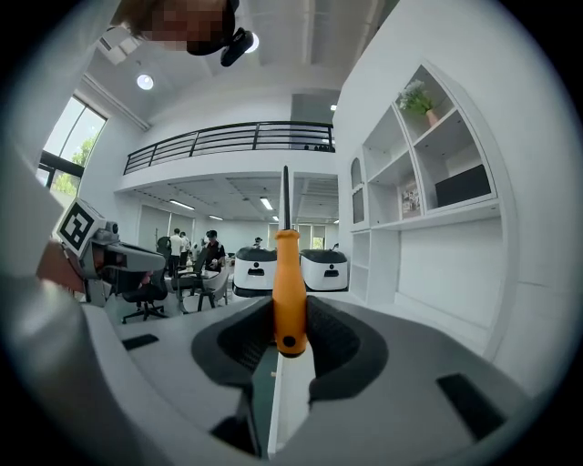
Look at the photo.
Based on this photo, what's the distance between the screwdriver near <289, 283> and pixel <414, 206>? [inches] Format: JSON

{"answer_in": 33.0}

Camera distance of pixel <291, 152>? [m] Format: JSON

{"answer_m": 2.232}

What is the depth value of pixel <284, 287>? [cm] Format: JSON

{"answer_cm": 9.8}

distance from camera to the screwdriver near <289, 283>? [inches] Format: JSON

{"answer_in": 3.9}

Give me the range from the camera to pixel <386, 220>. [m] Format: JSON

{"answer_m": 0.798}

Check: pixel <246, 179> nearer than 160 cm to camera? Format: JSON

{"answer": false}

